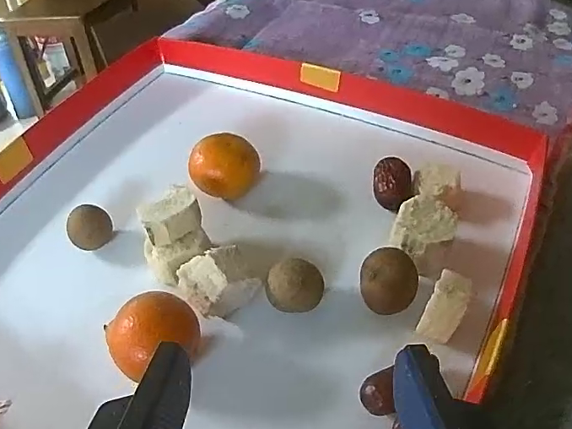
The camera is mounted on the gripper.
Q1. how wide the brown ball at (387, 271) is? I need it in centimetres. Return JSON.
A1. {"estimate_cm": 2.2}

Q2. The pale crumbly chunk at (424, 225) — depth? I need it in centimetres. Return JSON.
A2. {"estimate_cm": 20.3}

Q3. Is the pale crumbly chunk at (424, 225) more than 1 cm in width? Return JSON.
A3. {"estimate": true}

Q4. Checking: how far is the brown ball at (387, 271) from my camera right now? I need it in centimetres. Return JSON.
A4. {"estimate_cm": 19.6}

